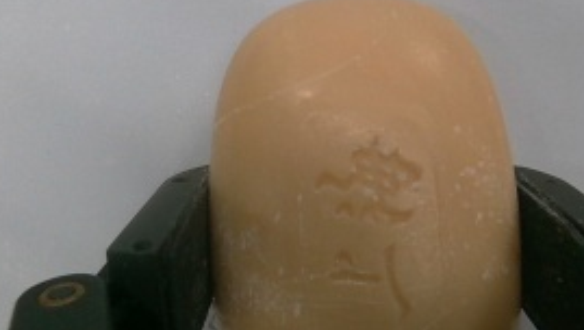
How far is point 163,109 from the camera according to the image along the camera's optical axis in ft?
0.35

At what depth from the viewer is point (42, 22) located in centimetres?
11.1

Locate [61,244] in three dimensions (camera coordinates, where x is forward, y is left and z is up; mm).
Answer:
(107, 51, -18)

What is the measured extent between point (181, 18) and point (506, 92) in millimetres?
73

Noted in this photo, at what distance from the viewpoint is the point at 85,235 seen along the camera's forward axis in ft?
0.35

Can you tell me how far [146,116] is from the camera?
4.21 inches

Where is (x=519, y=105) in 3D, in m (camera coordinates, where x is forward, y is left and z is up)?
(0.099, -0.049, 0.013)

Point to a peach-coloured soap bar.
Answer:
[363, 218]

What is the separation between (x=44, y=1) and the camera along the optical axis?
111 mm

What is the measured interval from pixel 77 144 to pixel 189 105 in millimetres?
27

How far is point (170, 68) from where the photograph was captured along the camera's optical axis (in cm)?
10.7

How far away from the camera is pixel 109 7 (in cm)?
10.9

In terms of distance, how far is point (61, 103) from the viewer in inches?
4.29
